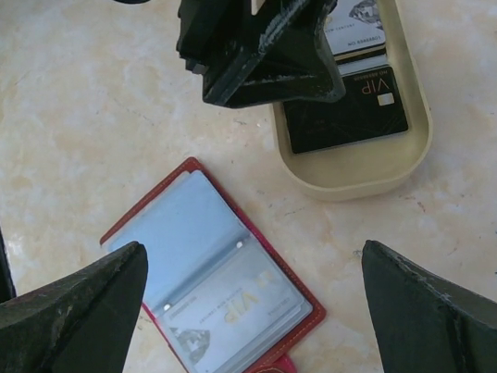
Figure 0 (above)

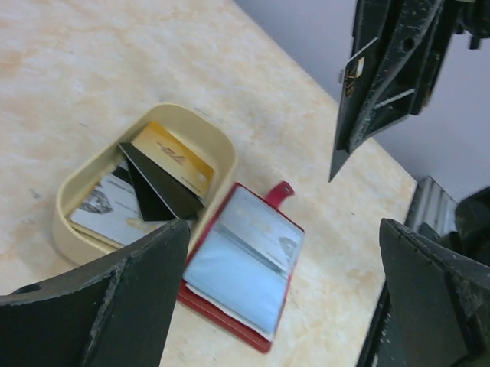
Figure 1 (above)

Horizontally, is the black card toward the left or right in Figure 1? left
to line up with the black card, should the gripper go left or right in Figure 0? right
